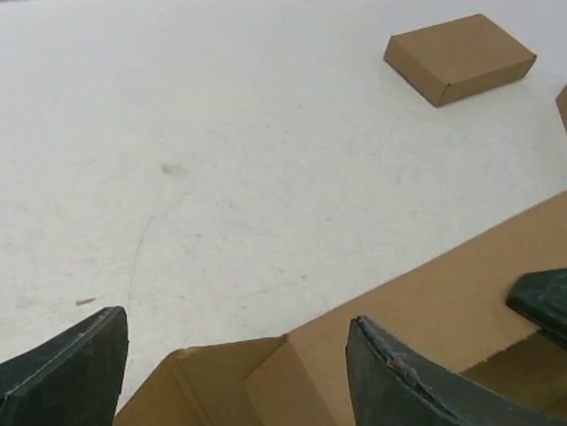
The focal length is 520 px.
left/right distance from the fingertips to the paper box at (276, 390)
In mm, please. 15 mm to the right
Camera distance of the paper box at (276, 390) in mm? 229 mm
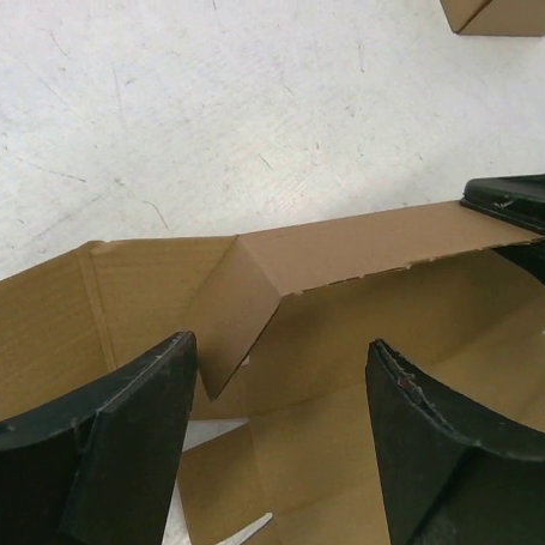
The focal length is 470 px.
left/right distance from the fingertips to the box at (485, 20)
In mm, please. 137 mm to the right
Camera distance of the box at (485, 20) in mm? 336 mm
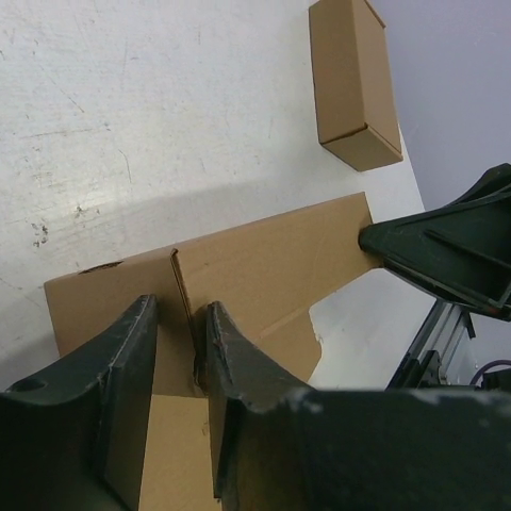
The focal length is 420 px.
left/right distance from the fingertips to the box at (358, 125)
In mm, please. 161 mm to the right
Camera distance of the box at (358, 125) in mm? 407 mm
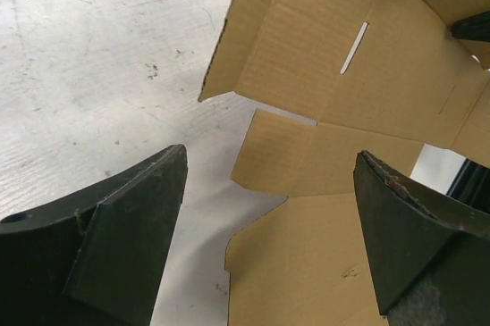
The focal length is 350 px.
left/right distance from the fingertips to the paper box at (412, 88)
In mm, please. 97 mm to the right
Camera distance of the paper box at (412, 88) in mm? 249 mm
